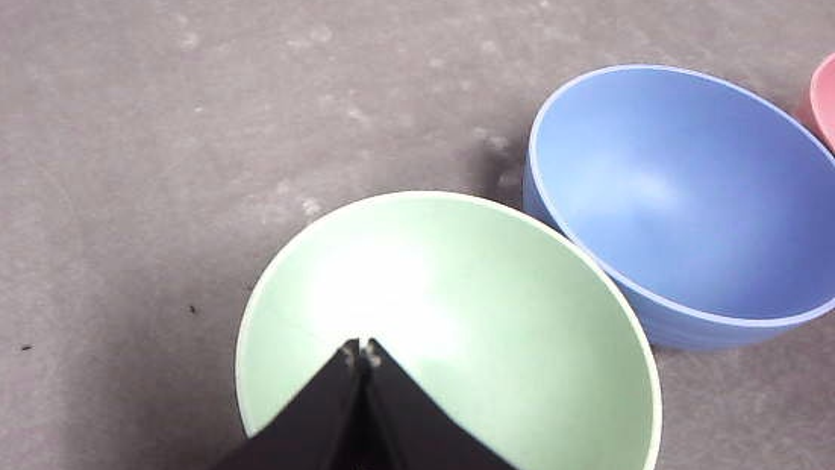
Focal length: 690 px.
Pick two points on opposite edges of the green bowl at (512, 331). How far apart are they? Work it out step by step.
True size ≈ 14.7 cm
Edge pixels: (252, 295), (654, 369)
Size in the image = sqrt((654 - 252)^2 + (369 - 295)^2) = 409 px
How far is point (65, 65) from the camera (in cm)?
43.3
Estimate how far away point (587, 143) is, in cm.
37.4
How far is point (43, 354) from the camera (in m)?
0.32
